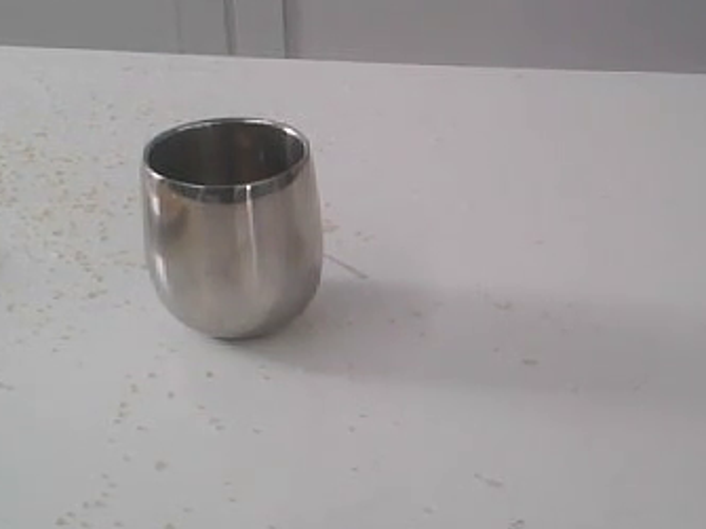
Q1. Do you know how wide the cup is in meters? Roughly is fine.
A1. 0.08

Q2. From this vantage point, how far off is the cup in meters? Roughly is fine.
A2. 0.42

